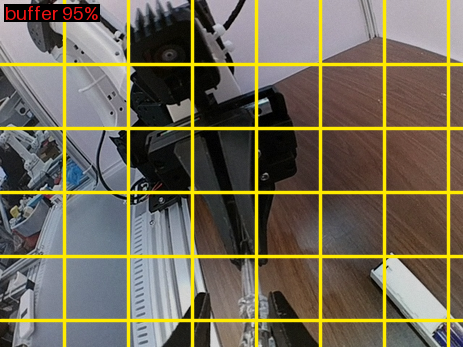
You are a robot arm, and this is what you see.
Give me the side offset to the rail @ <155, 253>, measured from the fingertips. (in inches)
5 inches left
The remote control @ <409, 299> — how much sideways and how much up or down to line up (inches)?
6 inches right / 3 inches down
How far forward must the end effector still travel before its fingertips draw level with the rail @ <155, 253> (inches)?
9 inches
